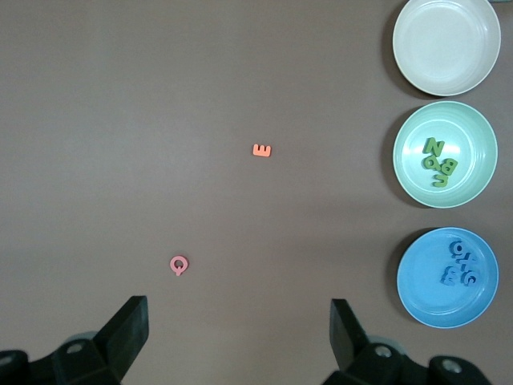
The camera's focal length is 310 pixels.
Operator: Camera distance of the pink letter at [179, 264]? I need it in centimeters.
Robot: 59.9
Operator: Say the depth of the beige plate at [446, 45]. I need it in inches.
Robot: 22.9
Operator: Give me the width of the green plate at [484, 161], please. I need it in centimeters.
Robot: 19.7
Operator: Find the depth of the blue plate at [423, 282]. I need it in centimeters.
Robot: 60.7
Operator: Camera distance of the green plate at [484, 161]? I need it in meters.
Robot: 0.584
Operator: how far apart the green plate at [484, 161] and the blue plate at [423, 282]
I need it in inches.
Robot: 10.2
